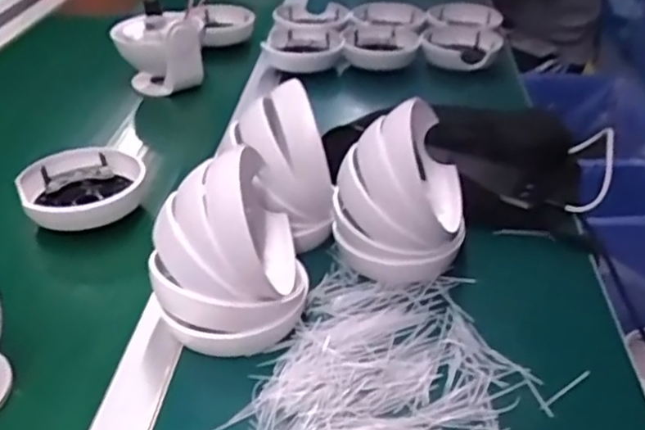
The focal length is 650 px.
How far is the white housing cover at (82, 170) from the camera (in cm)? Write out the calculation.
Endpoints: (18, 197), (146, 174)
Physical size ~ 12.6 cm
Size in pixels = sqrt((146 - 18)**2 + (197 - 174)**2) = 130 px
Distance from the camera = focal length * physical size / size in pixels = 650 * 12.6 / 130 = 63.0 cm
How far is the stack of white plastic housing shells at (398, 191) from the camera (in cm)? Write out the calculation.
Endpoints: (407, 99), (405, 285)
Physical size ~ 16.0 cm
Size in pixels = sqrt((407 - 405)**2 + (285 - 99)**2) = 186 px
Distance from the camera = focal length * physical size / size in pixels = 650 * 16.0 / 186 = 55.9 cm
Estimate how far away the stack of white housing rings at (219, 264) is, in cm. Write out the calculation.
Endpoints: (188, 173), (259, 353)
Physical size ~ 14.7 cm
Size in pixels = sqrt((259 - 188)**2 + (353 - 173)**2) = 193 px
Distance from the camera = focal length * physical size / size in pixels = 650 * 14.7 / 193 = 49.5 cm
